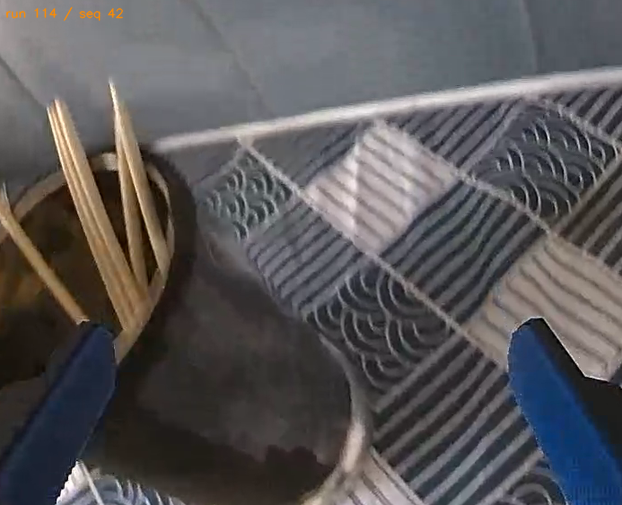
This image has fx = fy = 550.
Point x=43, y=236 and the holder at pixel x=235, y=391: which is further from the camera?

point x=43, y=236

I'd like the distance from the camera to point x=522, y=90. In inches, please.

13.0 inches

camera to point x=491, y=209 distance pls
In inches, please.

11.8 inches

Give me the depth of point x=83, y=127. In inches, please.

17.7 inches

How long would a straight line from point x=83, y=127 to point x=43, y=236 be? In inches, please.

11.5 inches

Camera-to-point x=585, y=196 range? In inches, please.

10.9 inches

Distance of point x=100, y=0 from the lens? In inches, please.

12.7 inches

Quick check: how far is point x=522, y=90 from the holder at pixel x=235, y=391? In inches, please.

10.7 inches

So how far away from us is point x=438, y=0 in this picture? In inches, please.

11.2 inches

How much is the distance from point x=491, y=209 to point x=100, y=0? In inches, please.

11.1 inches

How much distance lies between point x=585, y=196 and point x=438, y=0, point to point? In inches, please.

5.5 inches

